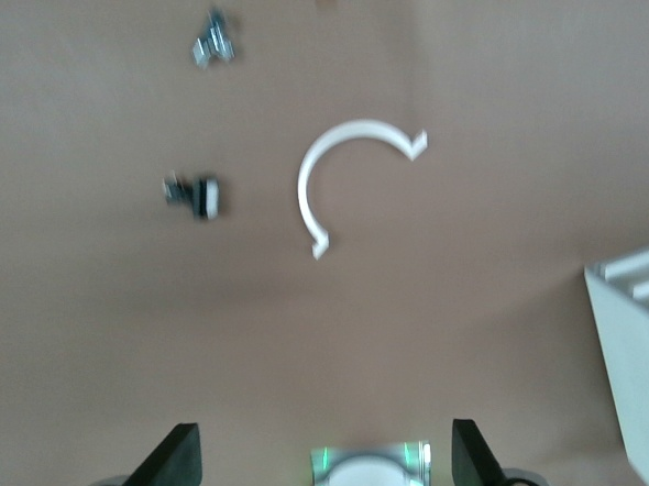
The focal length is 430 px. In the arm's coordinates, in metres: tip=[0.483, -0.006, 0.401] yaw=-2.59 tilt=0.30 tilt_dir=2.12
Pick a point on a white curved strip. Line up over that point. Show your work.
White curved strip: at (367, 129)
Where the gripper would land: (346, 197)
Gap right in the picture ≈ 0.028 m
Gap up in the picture ≈ 0.084 m
Picture right, in the arm's axes = (cos(yaw), sin(yaw)) = (cos(-2.59), sin(-2.59)) = (-0.852, -0.524)
Picture up, in the arm's axes = (-sin(yaw), cos(yaw)) = (0.524, -0.852)
Move = gap right · picture right + gap up · picture up = 0.028 · (-0.852, -0.524) + 0.084 · (0.524, -0.852) = (0.020, -0.086) m
Target = tip + move = (0.483, -0.006) + (0.020, -0.086) = (0.503, -0.092) m
Length of the move = √(0.020² + (-0.086)²) = 0.088 m
Lined up to begin with (within 0.02 m)? 0.088 ≥ 0.02, so no
